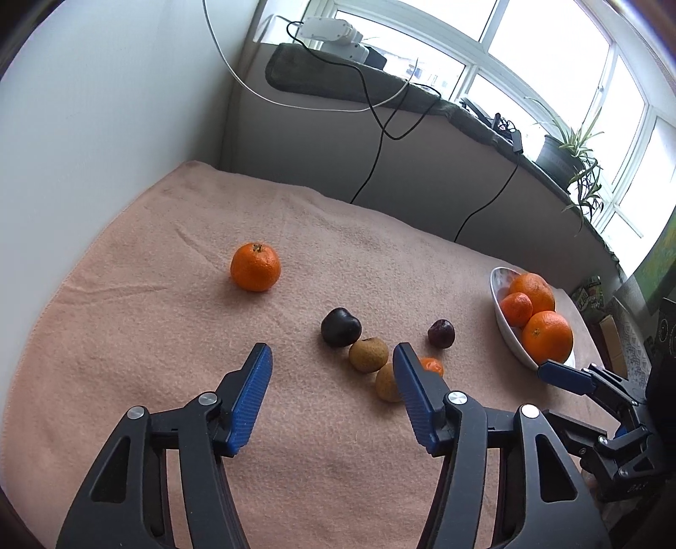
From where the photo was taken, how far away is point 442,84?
2.876ft

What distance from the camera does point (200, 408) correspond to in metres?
0.067

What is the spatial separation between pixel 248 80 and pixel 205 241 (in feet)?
1.045

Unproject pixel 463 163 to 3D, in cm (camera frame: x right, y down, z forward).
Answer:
(24.2, -21.8, 40.2)

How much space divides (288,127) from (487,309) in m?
0.404

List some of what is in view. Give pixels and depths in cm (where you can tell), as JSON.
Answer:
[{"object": "mandarin", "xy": [255, 267], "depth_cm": 17.2}, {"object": "dark cherry", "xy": [340, 327], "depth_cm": 16.9}, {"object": "power strip", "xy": [333, 30]}, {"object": "floral plate", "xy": [502, 325], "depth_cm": 22.6}, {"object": "pink cloth", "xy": [168, 338], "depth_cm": 13.5}, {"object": "potted plant", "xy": [566, 156]}]

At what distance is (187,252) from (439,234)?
473 mm

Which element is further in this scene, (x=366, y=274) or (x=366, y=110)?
(x=366, y=110)

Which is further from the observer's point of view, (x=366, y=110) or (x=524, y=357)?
(x=366, y=110)

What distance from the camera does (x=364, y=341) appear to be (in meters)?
0.167

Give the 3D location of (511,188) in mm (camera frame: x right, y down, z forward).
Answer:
(376, -195, 427)

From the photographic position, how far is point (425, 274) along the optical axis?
0.274 meters

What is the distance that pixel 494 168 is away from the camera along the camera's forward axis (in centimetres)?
40.3

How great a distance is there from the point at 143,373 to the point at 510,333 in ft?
0.964

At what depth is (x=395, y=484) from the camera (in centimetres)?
11.4

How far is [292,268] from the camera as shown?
216mm

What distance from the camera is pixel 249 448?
4.31 inches

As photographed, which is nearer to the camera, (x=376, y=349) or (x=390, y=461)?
(x=390, y=461)
